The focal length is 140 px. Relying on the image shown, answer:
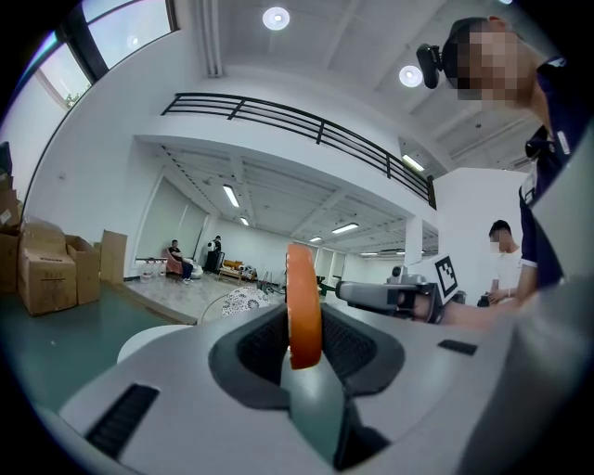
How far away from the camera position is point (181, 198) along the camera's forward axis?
3534 millimetres

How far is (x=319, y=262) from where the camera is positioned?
20.854 feet

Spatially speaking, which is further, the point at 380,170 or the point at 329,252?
the point at 329,252

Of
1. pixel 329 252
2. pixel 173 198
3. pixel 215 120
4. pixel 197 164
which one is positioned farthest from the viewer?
pixel 329 252

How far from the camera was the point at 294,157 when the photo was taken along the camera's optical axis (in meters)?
1.782

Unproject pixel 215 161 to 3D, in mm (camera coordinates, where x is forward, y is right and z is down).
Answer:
(2422, -1697, -1542)

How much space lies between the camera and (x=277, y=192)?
330.6 centimetres

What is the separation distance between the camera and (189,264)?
3461 mm

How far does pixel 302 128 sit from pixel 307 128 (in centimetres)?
10.2

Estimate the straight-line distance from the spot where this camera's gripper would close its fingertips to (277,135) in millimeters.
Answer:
2287

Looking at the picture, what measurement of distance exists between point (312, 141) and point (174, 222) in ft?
14.435

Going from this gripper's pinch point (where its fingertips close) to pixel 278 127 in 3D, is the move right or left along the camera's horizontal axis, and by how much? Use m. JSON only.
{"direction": "left", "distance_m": 0.343}

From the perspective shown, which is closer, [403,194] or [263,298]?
[263,298]

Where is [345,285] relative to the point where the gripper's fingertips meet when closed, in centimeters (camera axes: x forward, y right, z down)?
(5.2, 4.9, 0.5)

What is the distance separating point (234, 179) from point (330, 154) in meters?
2.321

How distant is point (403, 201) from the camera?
7.195 feet

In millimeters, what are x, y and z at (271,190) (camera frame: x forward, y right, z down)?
(3264, -663, -1128)

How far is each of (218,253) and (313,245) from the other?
165.25 inches

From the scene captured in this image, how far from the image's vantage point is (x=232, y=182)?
3142 millimetres

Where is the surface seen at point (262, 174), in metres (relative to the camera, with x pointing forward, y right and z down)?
(2.673, -0.748, -1.272)

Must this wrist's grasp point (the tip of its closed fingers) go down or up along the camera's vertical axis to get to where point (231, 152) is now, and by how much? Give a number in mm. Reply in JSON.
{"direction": "up", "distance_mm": 1299}

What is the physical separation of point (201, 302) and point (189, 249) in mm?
3146

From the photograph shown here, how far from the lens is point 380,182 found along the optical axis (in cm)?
210.0

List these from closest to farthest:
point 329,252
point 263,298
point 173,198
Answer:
point 263,298, point 173,198, point 329,252

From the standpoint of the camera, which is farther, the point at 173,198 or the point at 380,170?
the point at 173,198

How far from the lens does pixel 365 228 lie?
437.1 centimetres

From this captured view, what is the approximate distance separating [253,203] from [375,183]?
3577 millimetres
